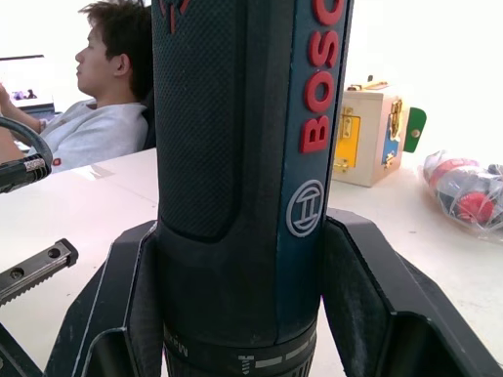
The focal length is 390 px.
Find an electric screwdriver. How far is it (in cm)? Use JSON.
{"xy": [250, 56], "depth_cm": 6.2}
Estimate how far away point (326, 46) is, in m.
0.07
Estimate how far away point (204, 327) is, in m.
0.08
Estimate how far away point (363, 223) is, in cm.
7.8
